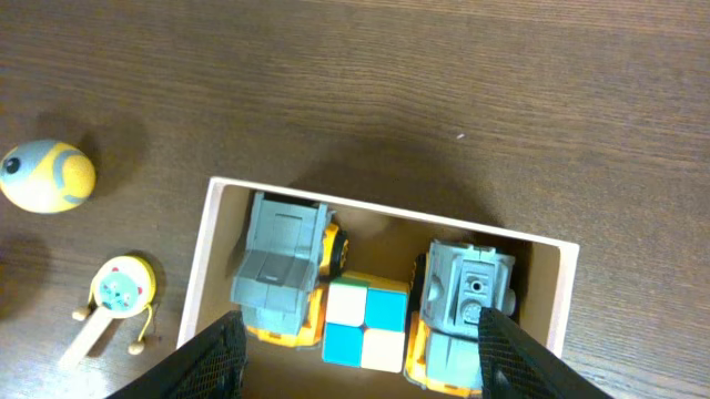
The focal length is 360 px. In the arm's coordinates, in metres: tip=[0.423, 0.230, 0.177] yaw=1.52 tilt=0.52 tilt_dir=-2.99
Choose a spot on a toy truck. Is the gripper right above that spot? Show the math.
Toy truck: at (296, 243)
Going straight down, the gripper lands at: (381, 263)
Gap right in the picture ≈ -0.049 m
Gap up in the picture ≈ 0.018 m
Picture right, in the arm's axes = (cos(yaw), sin(yaw)) = (cos(1.52), sin(1.52)) = (0.051, 0.999)
Picture up, in the arm's axes = (-sin(yaw), cos(yaw)) = (-0.999, 0.051)
Move = gap right * picture right + gap up * picture up = -0.049 * (0.051, 0.999) + 0.018 * (-0.999, 0.051) = (-0.020, -0.048) m
Target = tip + move = (0.423, 0.230) + (-0.020, -0.048) = (0.403, 0.182) m
Length of the move = sqrt((-0.020)^2 + (-0.048)^2) = 0.052 m
Lined up (within 0.02 m)? 0.052 >= 0.02, so no
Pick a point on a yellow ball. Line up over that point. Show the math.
Yellow ball: at (48, 173)
Going straight down, the gripper lands at: (381, 263)
Gap right in the picture ≈ -0.247 m
Gap up in the picture ≈ 0.067 m
Picture right, in the arm's axes = (cos(yaw), sin(yaw)) = (cos(1.52), sin(1.52)) = (0.051, 0.999)
Picture up, in the arm's axes = (-sin(yaw), cos(yaw)) = (-0.999, 0.051)
Move = gap right * picture right + gap up * picture up = -0.247 * (0.051, 0.999) + 0.067 * (-0.999, 0.051) = (-0.080, -0.243) m
Target = tip + move = (0.423, 0.230) + (-0.080, -0.243) = (0.343, -0.013) m
Length of the move = sqrt((-0.080)^2 + (-0.243)^2) = 0.256 m
Lined up before moving (within 0.02 m)? 0.256 >= 0.02, so no
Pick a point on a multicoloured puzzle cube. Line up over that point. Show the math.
Multicoloured puzzle cube: at (366, 311)
Going straight down, the gripper lands at: (381, 263)
Gap right in the picture ≈ -0.007 m
Gap up in the picture ≈ -0.025 m
Picture right, in the arm's axes = (cos(yaw), sin(yaw)) = (cos(1.52), sin(1.52)) = (0.051, 0.999)
Picture up, in the arm's axes = (-sin(yaw), cos(yaw)) = (-0.999, 0.051)
Move = gap right * picture right + gap up * picture up = -0.007 * (0.051, 0.999) + (-0.025) * (-0.999, 0.051) = (0.025, -0.008) m
Target = tip + move = (0.423, 0.230) + (0.025, -0.008) = (0.448, 0.222) m
Length of the move = sqrt(0.025^2 + (-0.008)^2) = 0.026 m
Lined up before moving (within 0.02 m)? 0.026 >= 0.02, so no
